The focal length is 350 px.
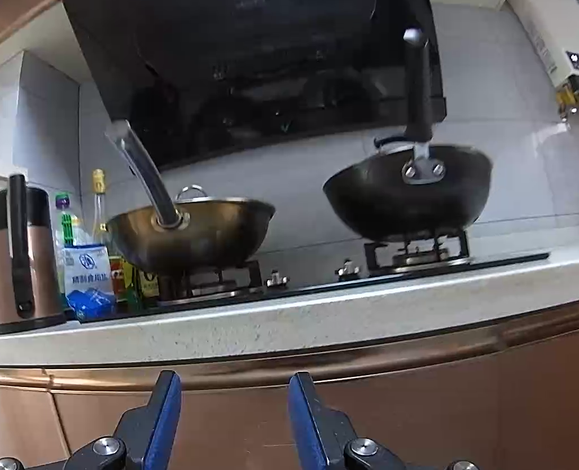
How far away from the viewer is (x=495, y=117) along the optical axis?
90.6cm

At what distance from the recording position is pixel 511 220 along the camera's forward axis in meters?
0.877

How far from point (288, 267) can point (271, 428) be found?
61.4cm

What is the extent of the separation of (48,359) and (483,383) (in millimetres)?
540

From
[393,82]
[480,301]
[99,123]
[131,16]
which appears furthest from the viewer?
[99,123]

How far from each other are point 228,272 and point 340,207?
0.846ft

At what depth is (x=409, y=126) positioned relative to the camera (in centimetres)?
43.0

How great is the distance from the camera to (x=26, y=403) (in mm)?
365

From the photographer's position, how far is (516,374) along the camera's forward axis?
309 mm

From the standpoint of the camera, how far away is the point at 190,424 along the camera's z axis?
0.338 m

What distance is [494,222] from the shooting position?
883mm

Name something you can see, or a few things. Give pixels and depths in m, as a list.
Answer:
- black range hood (255,36): 0.700 m
- copper kettle (21,262): 0.428 m
- brass-coloured wok (193,240): 0.567 m
- pale desk (340,313): 0.326 m
- black wok (407,194): 0.504 m

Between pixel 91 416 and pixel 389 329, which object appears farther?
pixel 91 416

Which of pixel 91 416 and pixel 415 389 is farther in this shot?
pixel 91 416

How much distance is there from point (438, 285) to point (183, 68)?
740 millimetres

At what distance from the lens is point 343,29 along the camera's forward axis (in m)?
0.691

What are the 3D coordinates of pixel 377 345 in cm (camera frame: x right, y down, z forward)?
(9.0, 10.6, 32.6)

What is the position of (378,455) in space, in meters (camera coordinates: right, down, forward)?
(0.024, 0.052, 0.071)
